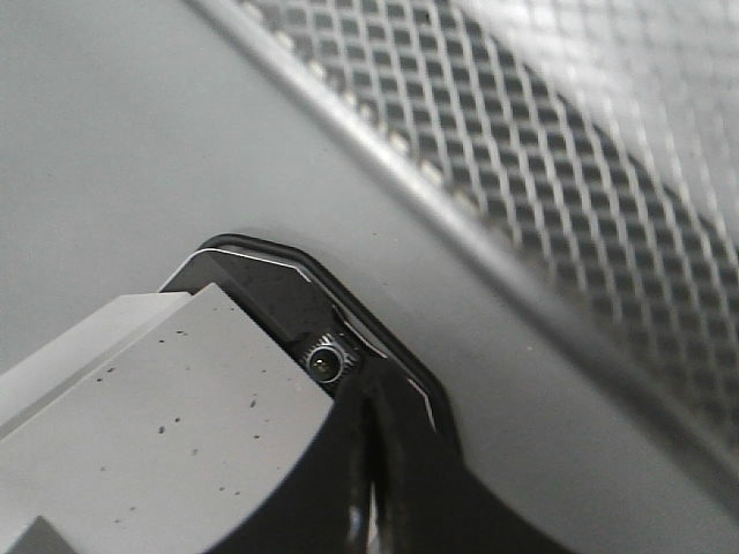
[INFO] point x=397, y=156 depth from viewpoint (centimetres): 20.2
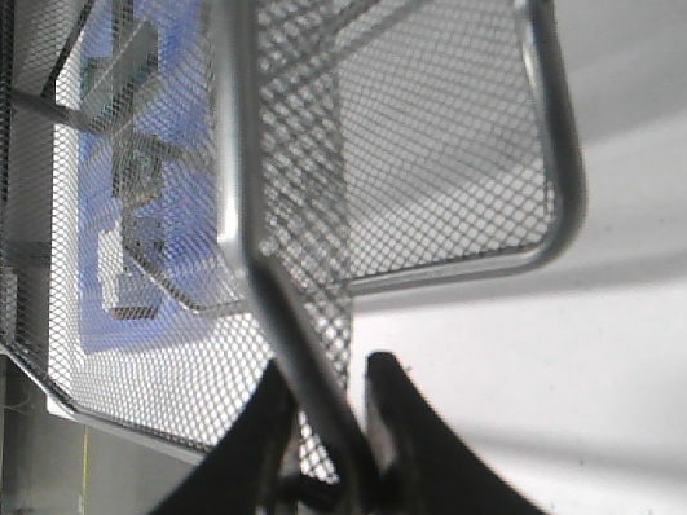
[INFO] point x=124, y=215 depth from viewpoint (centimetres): 26.7
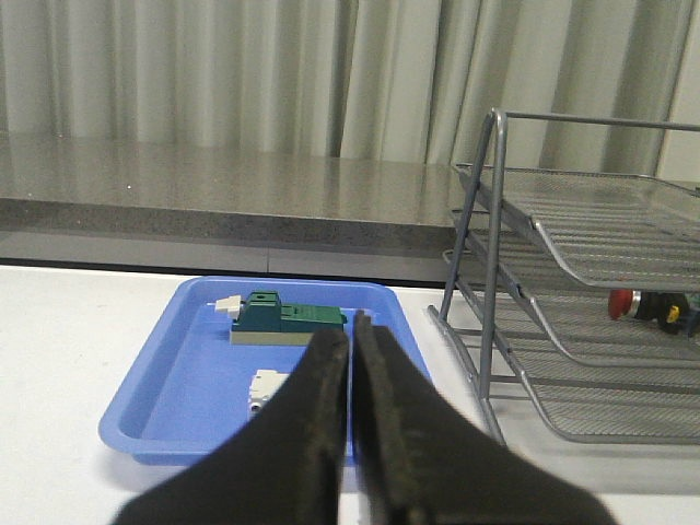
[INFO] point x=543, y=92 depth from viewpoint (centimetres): 123.3
